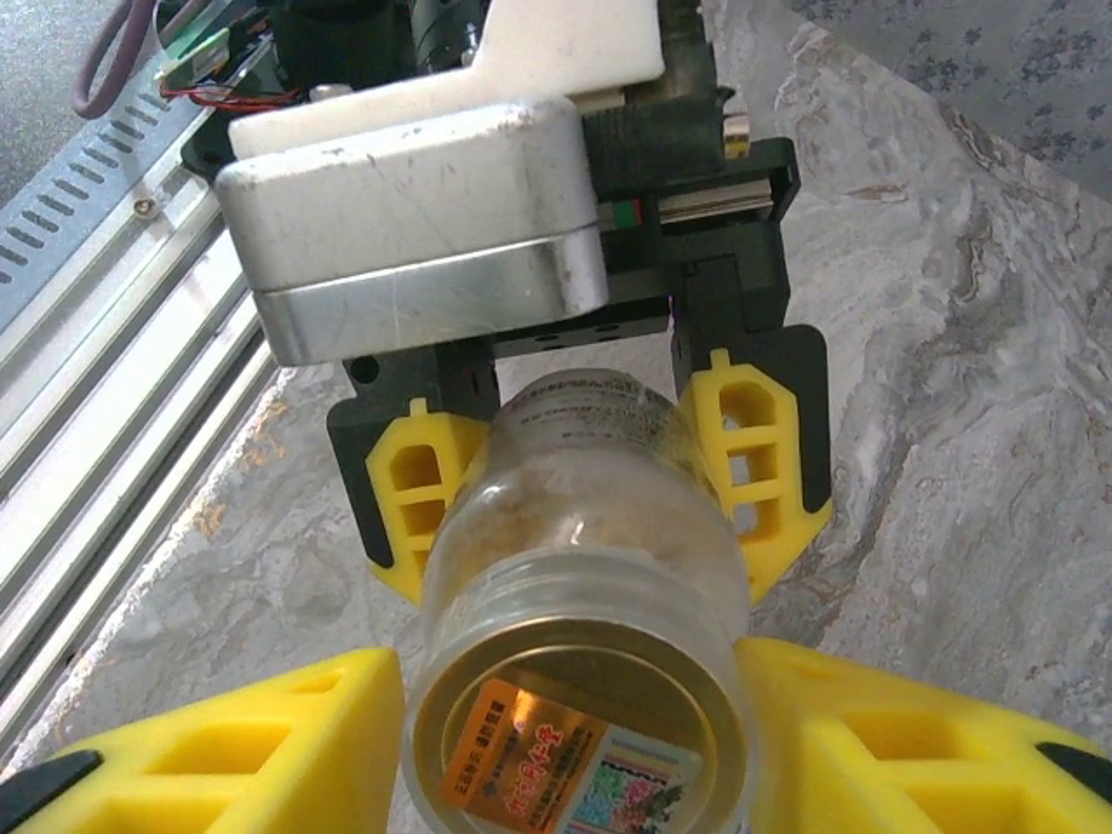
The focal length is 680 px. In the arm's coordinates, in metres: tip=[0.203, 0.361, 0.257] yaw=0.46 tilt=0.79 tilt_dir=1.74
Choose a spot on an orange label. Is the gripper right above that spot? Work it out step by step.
Orange label: pixel (527, 747)
Spot straight below the gripper: (566, 674)
Error right in the image: about -0.009 m
Error up in the image: about -0.007 m
Image right, in the arm's axes = (cos(yaw), sin(yaw)) = (cos(0.46), sin(0.46)) = (0.896, 0.444)
Image up, in the arm's axes = (-sin(yaw), cos(yaw)) = (-0.444, 0.896)
Move = error right * image right + error up * image up = -0.009 * (0.896, 0.444) + (-0.007) * (-0.444, 0.896) = (-0.005, -0.010) m
New position = tip + move = (0.203, 0.361) + (-0.005, -0.010) = (0.198, 0.351) m
Length of the move = sqrt((-0.005)^2 + (-0.010)^2) = 0.011 m
Lined up (within 0.02 m)? 0.011 < 0.02, so yes
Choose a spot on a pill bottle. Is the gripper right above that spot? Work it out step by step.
Pill bottle: pixel (577, 702)
Spot straight below the gripper: (566, 674)
Error right in the image: about -0.004 m
Error up in the image: about -0.002 m
Image right, in the arm's axes = (cos(yaw), sin(yaw)) = (cos(0.46), sin(0.46)) = (0.896, 0.444)
Image up, in the arm's axes = (-sin(yaw), cos(yaw)) = (-0.444, 0.896)
Move = error right * image right + error up * image up = -0.004 * (0.896, 0.444) + (-0.002) * (-0.444, 0.896) = (-0.003, -0.004) m
New position = tip + move = (0.203, 0.361) + (-0.003, -0.004) = (0.200, 0.357) m
Length of the move = sqrt((-0.003)^2 + (-0.004)^2) = 0.005 m
Lined up (within 0.02 m)? 0.005 < 0.02, so yes
